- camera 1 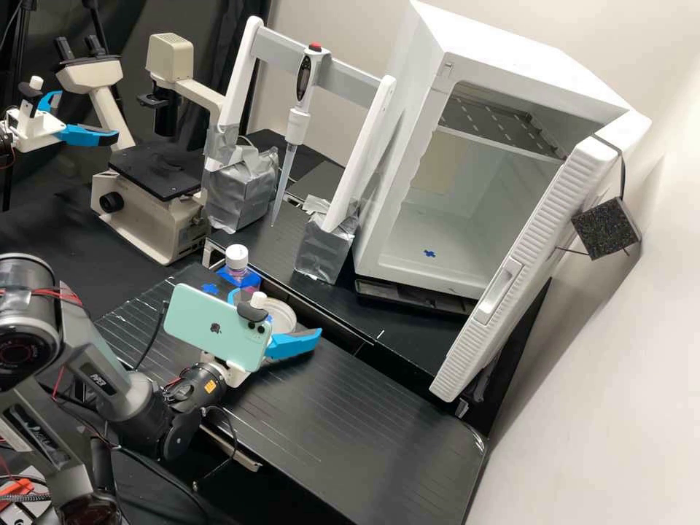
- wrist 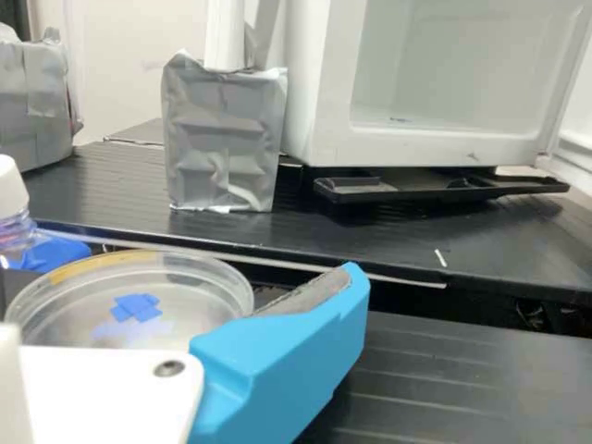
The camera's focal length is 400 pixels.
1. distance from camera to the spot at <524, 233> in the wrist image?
36.1 cm
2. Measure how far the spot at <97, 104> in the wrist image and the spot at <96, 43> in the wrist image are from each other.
15.4 cm
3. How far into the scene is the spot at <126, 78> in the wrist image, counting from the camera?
109.5 cm
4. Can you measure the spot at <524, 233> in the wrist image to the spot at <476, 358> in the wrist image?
21.3 cm
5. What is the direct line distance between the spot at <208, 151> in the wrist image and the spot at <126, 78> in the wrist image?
92.1 cm
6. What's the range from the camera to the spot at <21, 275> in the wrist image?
21.8 cm
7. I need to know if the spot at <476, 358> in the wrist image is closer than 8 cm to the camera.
nope
